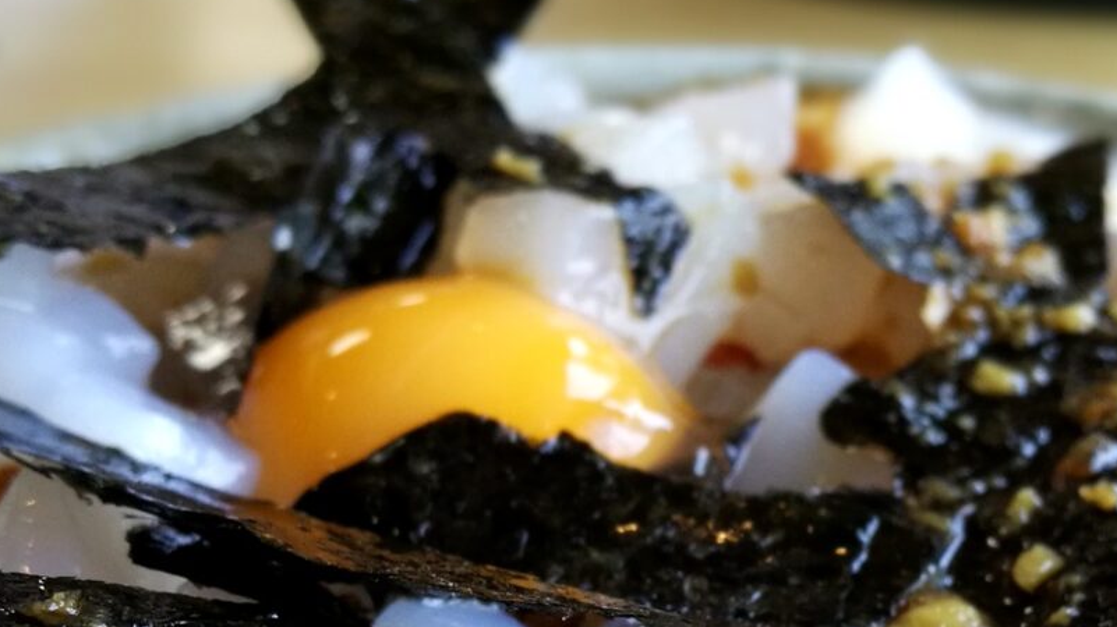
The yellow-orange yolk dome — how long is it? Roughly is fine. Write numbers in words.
thirty-seven millimetres

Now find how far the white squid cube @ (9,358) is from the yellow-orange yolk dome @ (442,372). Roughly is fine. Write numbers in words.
thirty-six millimetres

